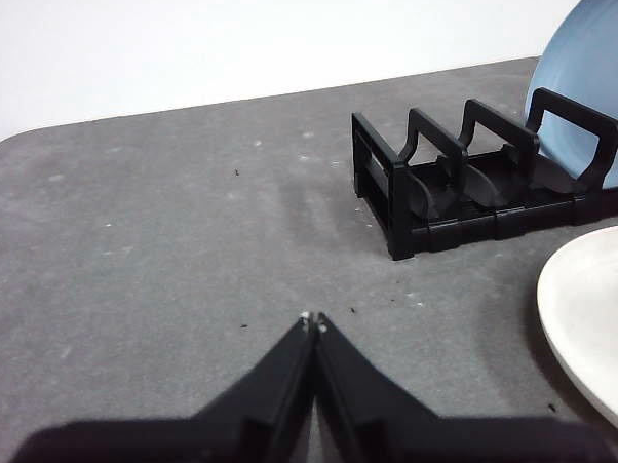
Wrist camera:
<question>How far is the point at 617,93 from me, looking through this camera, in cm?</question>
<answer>~40 cm</answer>
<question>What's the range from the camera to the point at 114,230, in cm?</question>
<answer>~43 cm</answer>
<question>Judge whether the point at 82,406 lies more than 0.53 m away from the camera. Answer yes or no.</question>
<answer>No</answer>
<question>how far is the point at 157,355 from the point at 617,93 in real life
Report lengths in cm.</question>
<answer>~42 cm</answer>
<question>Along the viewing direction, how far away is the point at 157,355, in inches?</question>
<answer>~11 in</answer>
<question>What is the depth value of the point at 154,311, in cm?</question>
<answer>~33 cm</answer>
